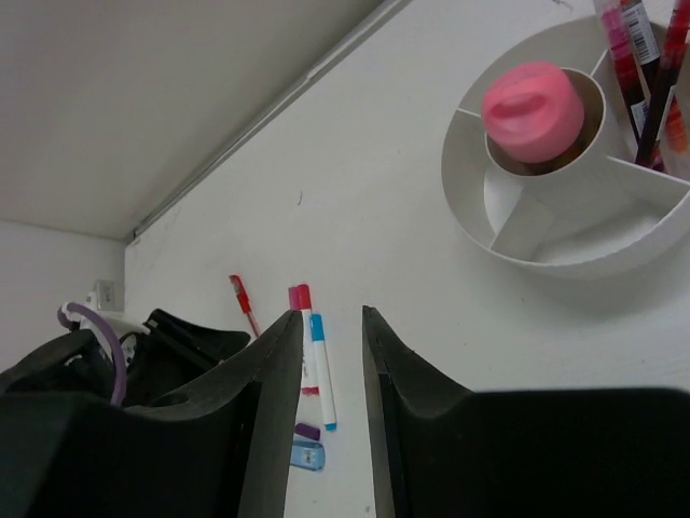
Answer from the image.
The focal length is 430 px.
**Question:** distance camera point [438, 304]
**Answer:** about 383 mm

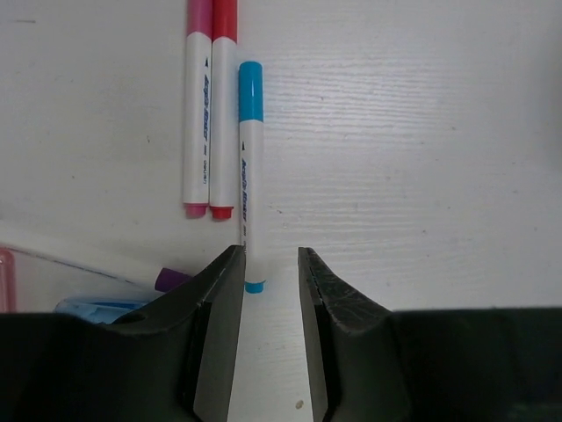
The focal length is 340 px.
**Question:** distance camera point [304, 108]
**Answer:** about 190 mm

